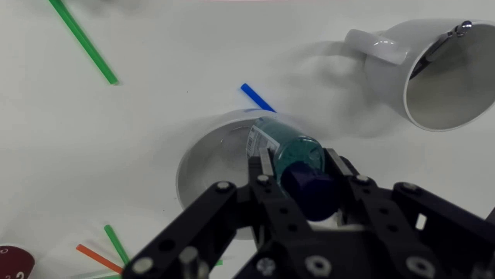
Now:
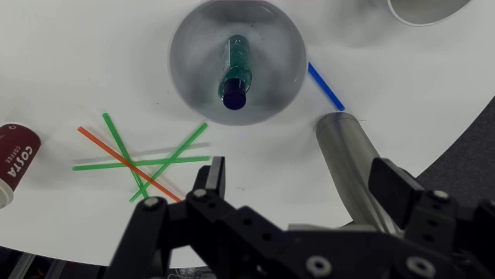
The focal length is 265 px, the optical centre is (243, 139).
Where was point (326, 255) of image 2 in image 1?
on the gripper
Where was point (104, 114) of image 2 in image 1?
[106, 227]
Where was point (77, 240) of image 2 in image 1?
out of view
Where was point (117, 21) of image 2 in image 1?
[121, 137]
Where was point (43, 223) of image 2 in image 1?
out of view
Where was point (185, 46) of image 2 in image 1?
[192, 160]
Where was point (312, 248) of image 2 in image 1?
on the gripper
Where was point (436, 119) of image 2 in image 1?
[463, 196]
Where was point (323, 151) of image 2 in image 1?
hidden
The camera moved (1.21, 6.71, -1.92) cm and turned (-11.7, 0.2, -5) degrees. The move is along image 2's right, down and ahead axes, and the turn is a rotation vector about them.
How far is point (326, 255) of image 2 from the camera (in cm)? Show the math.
Match in image 1: it moves with the camera, so can't triangulate
Estimated depth ~ 7.5 cm
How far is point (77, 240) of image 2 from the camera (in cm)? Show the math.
Match in image 1: out of view, so can't triangulate
Estimated depth ~ 64.6 cm
